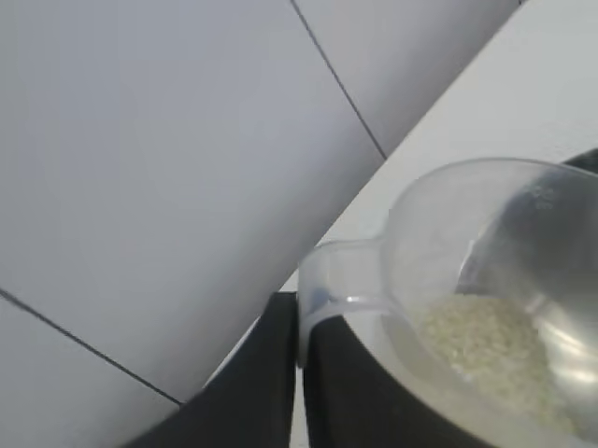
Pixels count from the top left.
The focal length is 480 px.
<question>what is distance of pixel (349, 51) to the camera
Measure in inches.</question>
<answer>Approx. 23.7 in</answer>
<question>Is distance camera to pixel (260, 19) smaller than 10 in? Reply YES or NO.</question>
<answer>NO</answer>
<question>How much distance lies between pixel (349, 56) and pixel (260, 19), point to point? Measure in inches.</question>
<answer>Approx. 5.8 in</answer>
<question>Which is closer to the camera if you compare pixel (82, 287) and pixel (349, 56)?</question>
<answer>Pixel (82, 287)</answer>
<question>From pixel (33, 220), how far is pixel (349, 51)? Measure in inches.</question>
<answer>Approx. 15.8 in</answer>
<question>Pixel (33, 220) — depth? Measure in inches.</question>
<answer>Approx. 17.1 in</answer>
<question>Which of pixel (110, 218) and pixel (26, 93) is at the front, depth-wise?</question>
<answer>Pixel (26, 93)</answer>
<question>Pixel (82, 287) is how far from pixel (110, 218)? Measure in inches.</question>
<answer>Approx. 3.0 in</answer>
